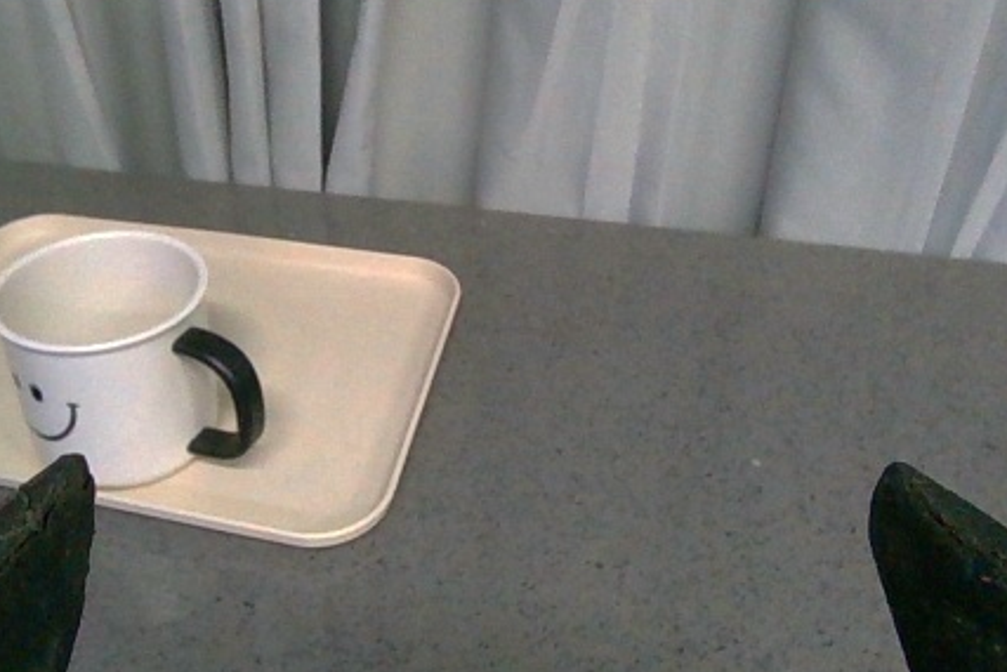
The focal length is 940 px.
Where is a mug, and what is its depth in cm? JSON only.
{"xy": [93, 314], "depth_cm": 45.2}
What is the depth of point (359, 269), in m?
0.59
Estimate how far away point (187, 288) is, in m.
0.44
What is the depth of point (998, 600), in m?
0.08
